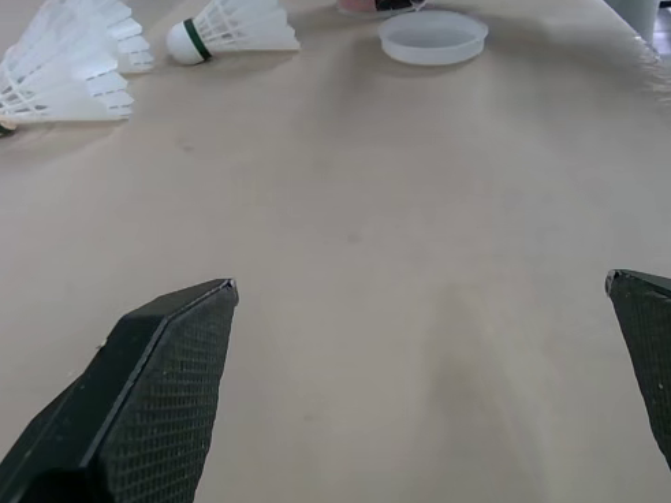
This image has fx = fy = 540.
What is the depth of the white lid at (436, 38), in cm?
36.2
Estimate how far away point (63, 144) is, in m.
0.279
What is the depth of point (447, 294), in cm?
18.1
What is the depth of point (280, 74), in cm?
33.7
